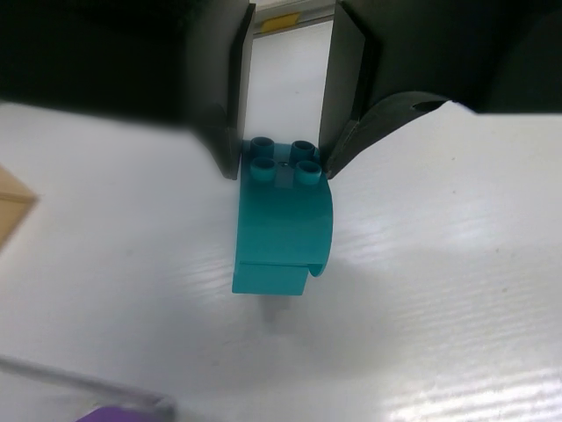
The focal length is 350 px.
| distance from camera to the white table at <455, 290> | 16.0 centimetres |
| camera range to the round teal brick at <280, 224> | 11.4 centimetres |
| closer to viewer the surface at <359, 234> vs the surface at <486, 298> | The surface at <486, 298> |
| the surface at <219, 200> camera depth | 21.5 centimetres |
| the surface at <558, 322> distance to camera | 14.6 centimetres |
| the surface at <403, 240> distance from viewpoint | 17.9 centimetres |
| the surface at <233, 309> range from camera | 17.4 centimetres |
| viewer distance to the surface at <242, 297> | 17.7 centimetres |
